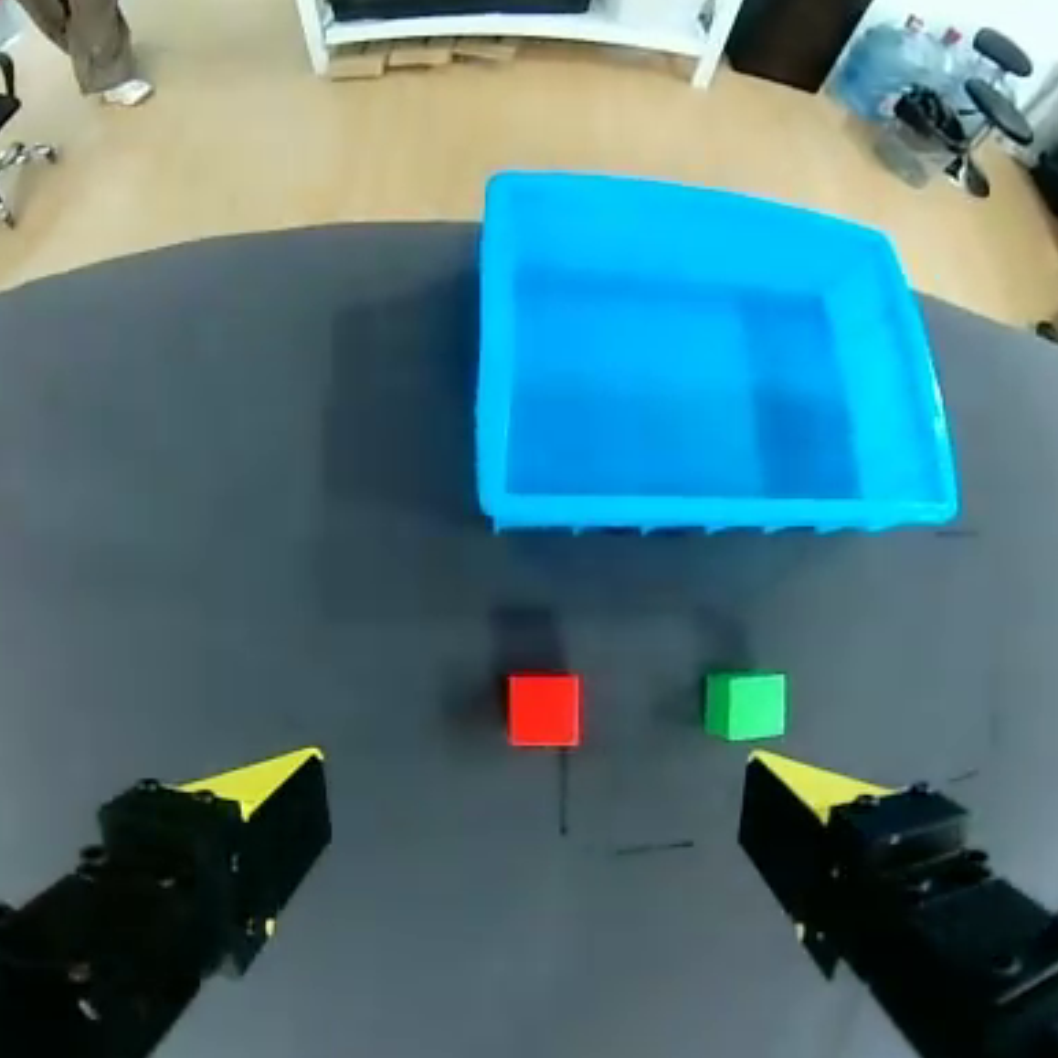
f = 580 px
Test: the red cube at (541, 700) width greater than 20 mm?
Yes.
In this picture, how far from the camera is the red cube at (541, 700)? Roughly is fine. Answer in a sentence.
The red cube at (541, 700) lies at roughly 240 mm from the camera.
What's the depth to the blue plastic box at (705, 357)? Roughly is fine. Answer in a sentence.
The blue plastic box at (705, 357) is at a depth of 297 mm.
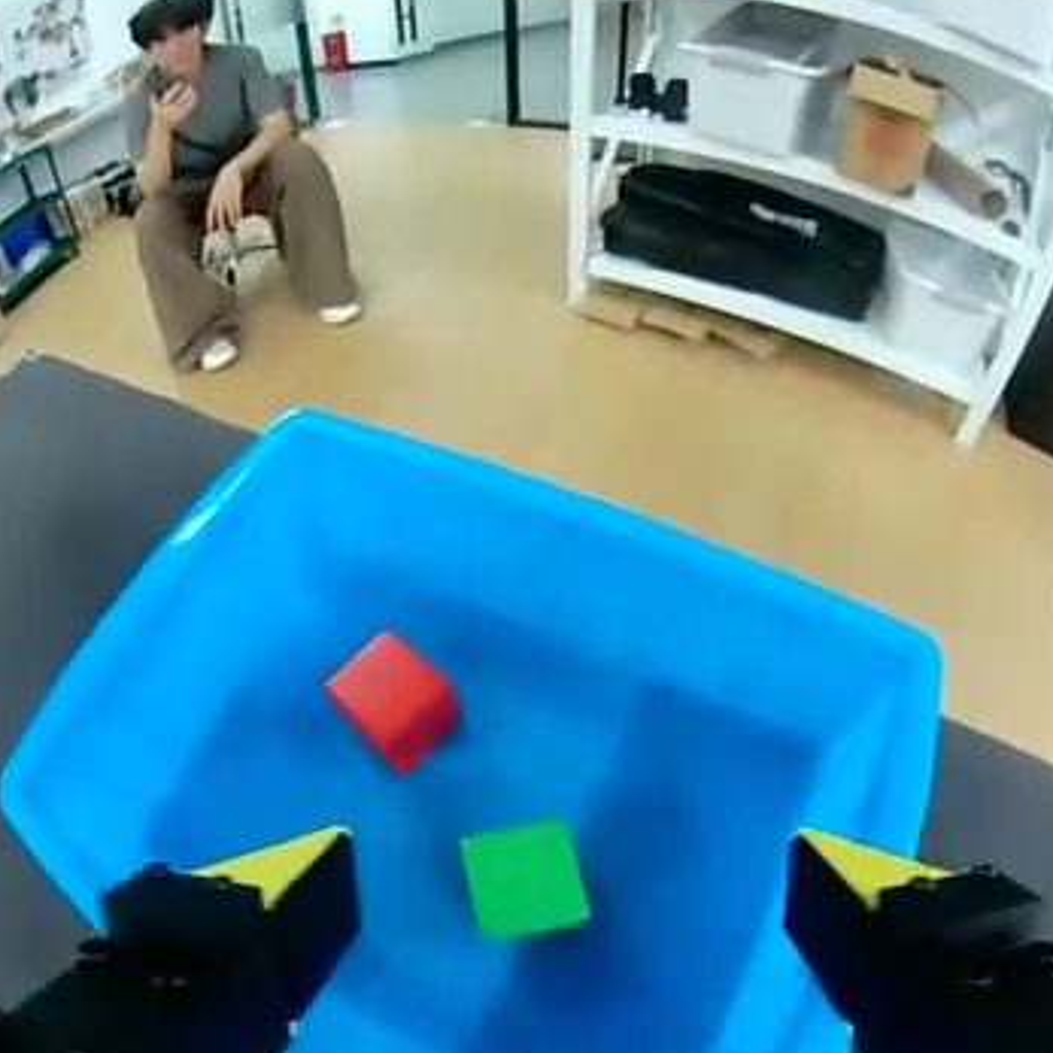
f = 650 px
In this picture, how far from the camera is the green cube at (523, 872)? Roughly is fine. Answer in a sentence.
The green cube at (523, 872) lies at roughly 164 mm from the camera.
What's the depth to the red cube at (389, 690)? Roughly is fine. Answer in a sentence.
The red cube at (389, 690) is at a depth of 191 mm.
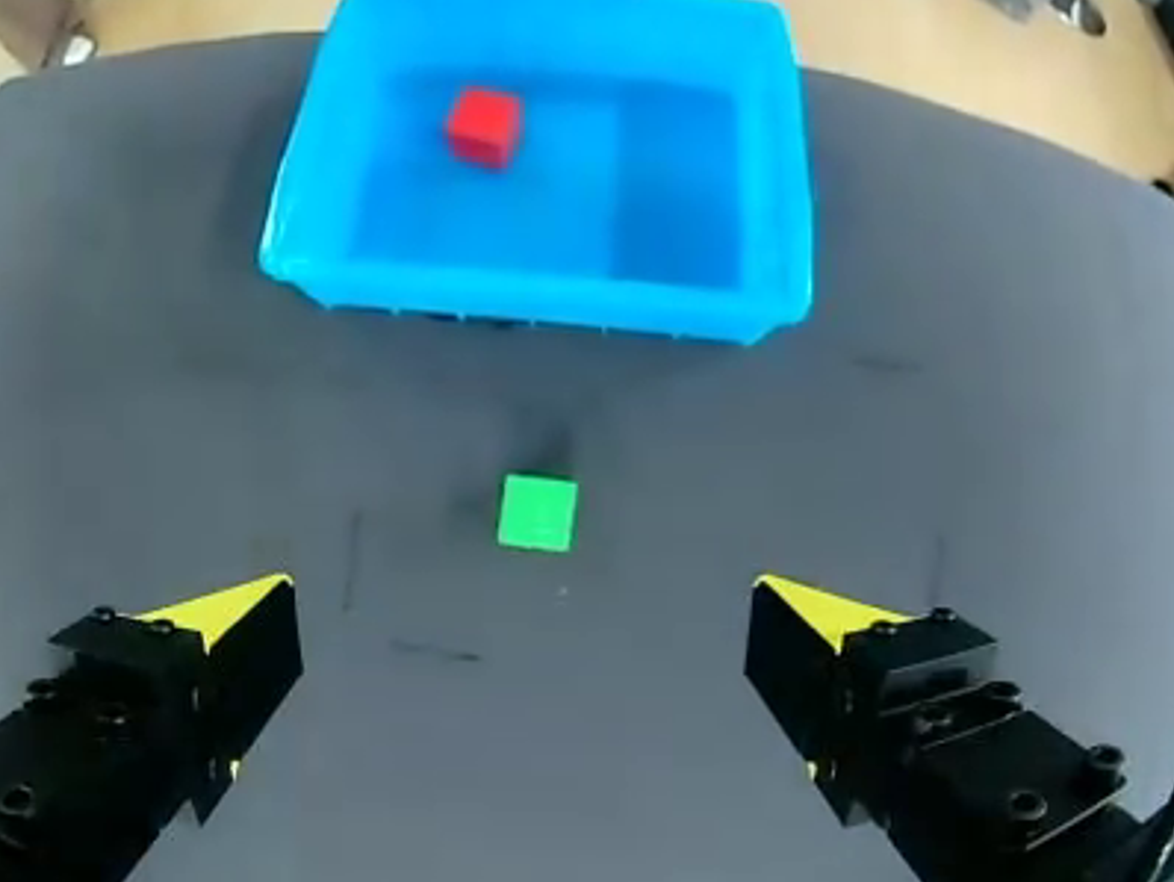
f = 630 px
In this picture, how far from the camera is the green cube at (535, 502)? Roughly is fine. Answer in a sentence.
The green cube at (535, 502) lies at roughly 260 mm from the camera.
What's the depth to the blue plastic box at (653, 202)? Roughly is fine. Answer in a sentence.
The blue plastic box at (653, 202) is at a depth of 313 mm.
